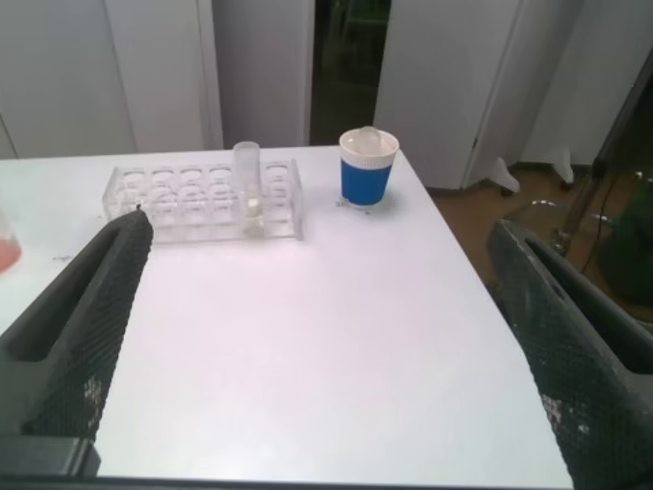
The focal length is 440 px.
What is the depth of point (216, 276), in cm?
51.8
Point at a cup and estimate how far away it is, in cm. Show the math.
Pixel: (369, 144)
Edge pixels: (369, 127), (369, 204)
Size in pixels = 204 − 127 = 77 px
Actual size ≈ 10.4 cm
Depth = focal length × actual size / size in pixels = 440 × 10.4 / 77 = 59.4 cm
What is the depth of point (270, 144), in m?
1.441
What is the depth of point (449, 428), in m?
0.381
